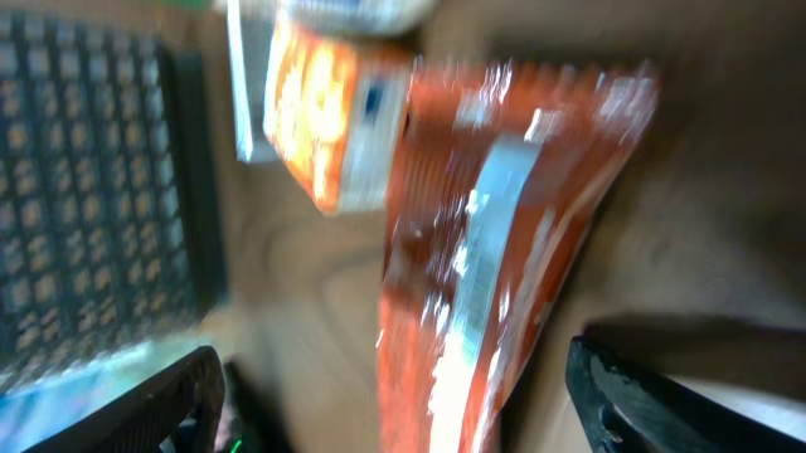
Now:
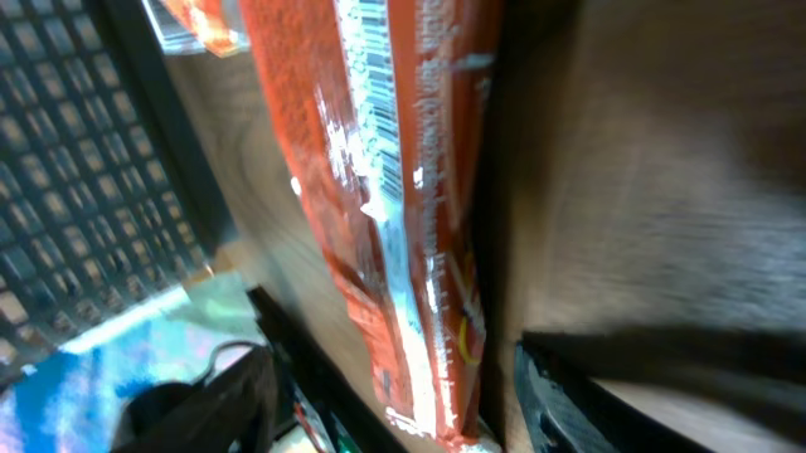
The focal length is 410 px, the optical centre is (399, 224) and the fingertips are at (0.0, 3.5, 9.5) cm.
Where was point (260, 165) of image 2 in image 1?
[289, 261]
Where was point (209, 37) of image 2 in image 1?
[321, 197]
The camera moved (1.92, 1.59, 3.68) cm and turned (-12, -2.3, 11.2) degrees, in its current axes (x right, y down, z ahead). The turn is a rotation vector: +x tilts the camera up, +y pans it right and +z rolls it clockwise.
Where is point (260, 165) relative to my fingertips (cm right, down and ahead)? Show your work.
In image 1: (289, 261)
Lens distortion: small
Corrected for the turn = (289, 261) rotated by (12, 2.3, -11.2) degrees = (307, 194)
Parallax in x = 307 - 260 = 47 px
Pixels from centre = 307 - 399 = -92 px
Depth = (focal length * move right - pixels from centre * move ahead) / parallax = (410 * 1.92 - (-92) * 3.68) / 47 = (787.2 - (-338.56)) / 47 = 1125.76 / 47 = 24.0 cm
Right of the camera = (x - centre x) * depth / focal length = (260 - 399) * 24.0 / 410 = -8.1 cm
Down from the camera = (y - centre y) * depth / focal length = (165 - 224) * 24.0 / 410 = -3.5 cm
Offset = (right, down, depth) - fingertips = (-8.1, -3.5, 24.0) - (0.0, 3.5, 9.5) = (-8.1, -7.0, 14.5) cm
Between the fingers? no
